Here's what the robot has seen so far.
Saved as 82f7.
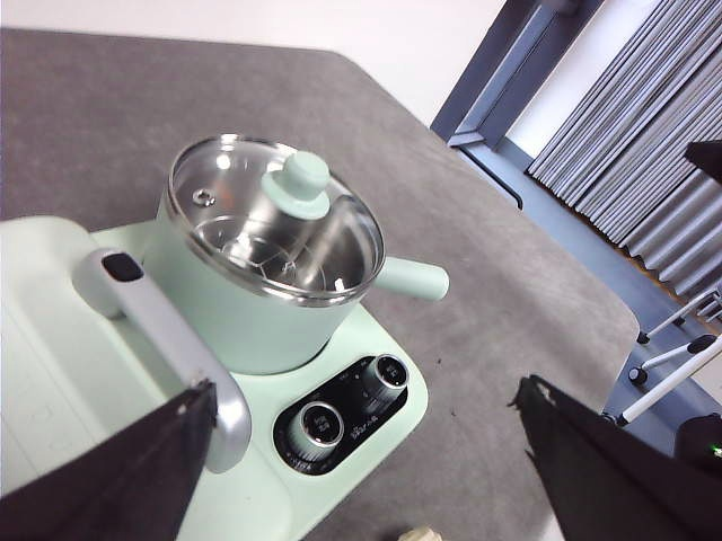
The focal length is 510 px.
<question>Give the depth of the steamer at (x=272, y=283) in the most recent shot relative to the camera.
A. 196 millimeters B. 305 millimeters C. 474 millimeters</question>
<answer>B</answer>
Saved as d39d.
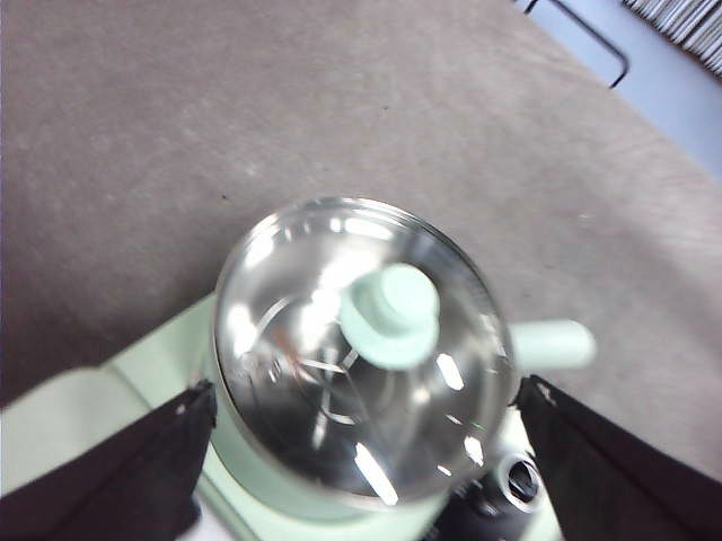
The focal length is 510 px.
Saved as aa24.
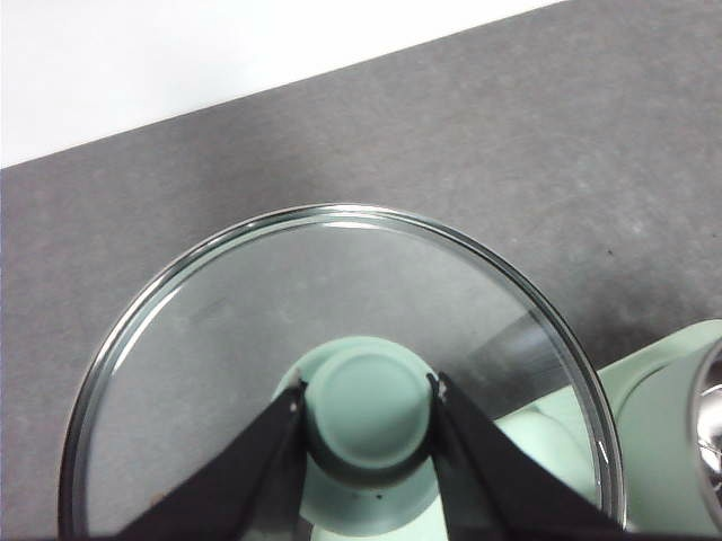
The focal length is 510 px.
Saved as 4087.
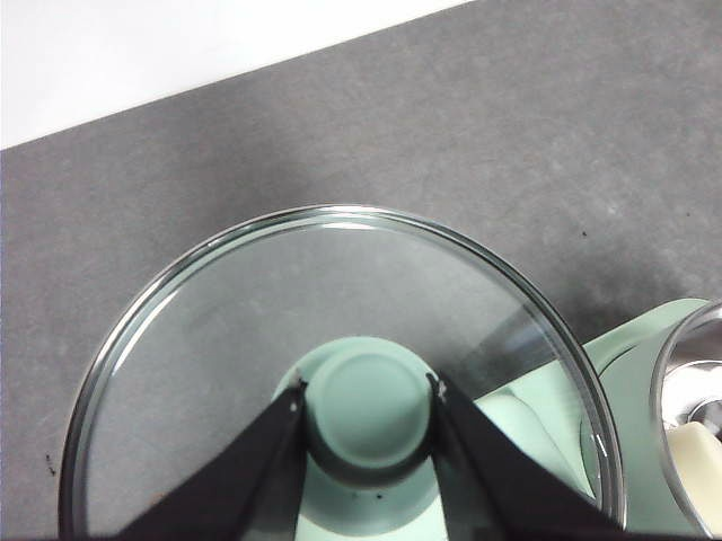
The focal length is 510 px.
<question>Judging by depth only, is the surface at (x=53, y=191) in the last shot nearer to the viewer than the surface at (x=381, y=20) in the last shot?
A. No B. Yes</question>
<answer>B</answer>
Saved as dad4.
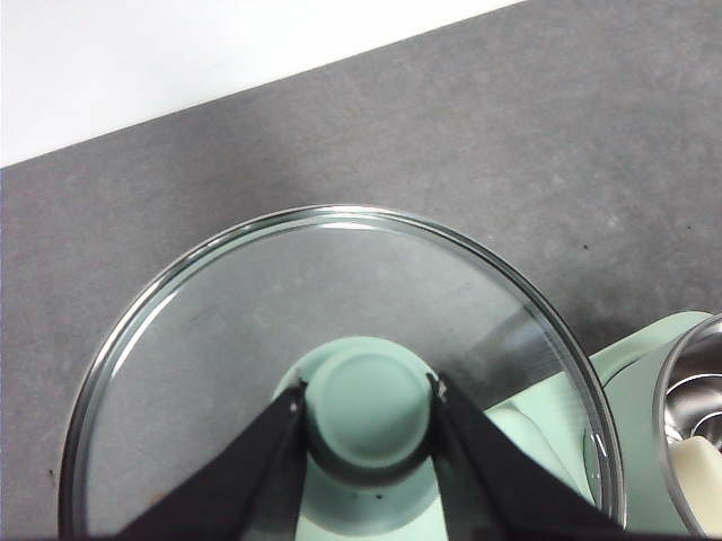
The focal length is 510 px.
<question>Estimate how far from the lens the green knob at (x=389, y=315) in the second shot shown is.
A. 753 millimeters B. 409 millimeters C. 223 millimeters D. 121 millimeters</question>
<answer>C</answer>
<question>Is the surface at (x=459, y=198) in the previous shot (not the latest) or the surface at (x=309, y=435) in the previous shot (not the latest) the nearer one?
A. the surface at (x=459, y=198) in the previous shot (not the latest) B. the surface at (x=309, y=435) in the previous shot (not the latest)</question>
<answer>B</answer>
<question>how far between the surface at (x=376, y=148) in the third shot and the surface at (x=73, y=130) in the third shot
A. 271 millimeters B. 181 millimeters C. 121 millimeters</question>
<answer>A</answer>
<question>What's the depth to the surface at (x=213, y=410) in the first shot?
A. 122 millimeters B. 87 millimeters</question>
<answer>A</answer>
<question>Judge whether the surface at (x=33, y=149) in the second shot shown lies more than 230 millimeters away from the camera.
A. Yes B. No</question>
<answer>A</answer>
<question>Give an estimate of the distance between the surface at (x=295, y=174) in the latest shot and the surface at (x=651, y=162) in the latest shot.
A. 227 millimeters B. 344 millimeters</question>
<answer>B</answer>
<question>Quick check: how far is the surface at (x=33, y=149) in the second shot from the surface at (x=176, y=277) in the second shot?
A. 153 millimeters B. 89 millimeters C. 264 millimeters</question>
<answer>A</answer>
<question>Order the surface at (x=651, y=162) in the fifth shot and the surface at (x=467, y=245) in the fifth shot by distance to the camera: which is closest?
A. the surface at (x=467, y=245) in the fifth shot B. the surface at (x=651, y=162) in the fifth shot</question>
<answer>A</answer>
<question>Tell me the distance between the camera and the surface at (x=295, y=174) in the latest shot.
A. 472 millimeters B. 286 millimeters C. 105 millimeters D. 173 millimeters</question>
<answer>A</answer>
